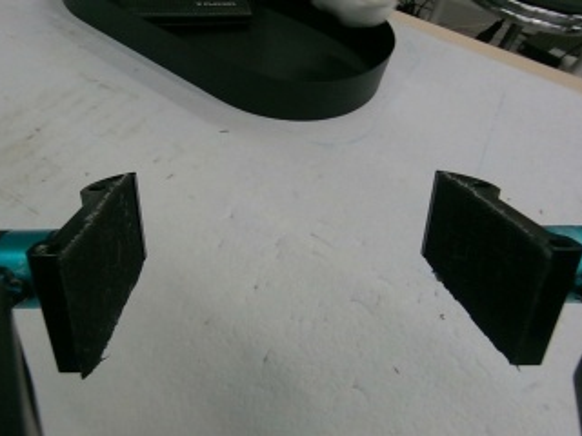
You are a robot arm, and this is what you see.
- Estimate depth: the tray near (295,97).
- 0.247 meters.
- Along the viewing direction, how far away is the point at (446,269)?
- 0.107 meters.
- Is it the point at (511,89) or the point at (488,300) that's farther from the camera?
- The point at (511,89).
